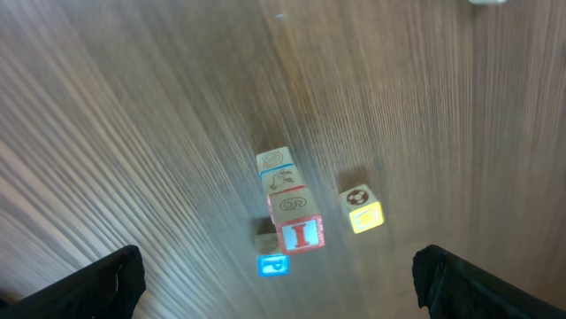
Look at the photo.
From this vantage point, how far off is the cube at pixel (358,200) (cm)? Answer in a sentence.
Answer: From where the picture was taken, the cube at pixel (358,200) is about 27.4 cm away.
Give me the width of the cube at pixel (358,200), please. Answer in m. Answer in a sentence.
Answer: The true width of the cube at pixel (358,200) is 0.030 m.
